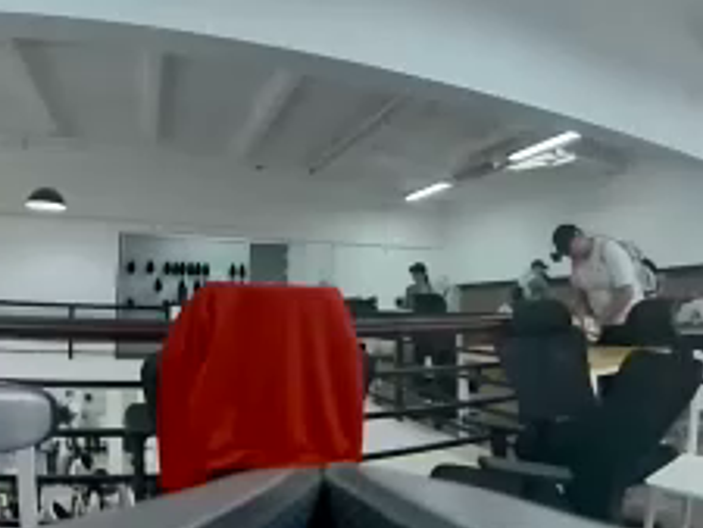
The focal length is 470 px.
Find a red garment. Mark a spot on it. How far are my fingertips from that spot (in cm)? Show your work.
Where the fingertips would meet: pixel (293, 452), depth ≈ 10.7 cm
Red garment: pixel (260, 367), depth ≈ 88.3 cm
Forward = object depth - fingertip depth = 88.3 - 10.7 = 77.6 cm
Right of the fingertips ≈ -11.3 cm
Down from the fingertips ≈ 20.9 cm
Straight-line distance = √(forward² + right² + down²) = √(77.6² + (-11.3)² + 20.9²) = 81.2 cm
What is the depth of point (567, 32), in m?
2.794
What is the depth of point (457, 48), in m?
2.413
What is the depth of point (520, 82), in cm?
254.0
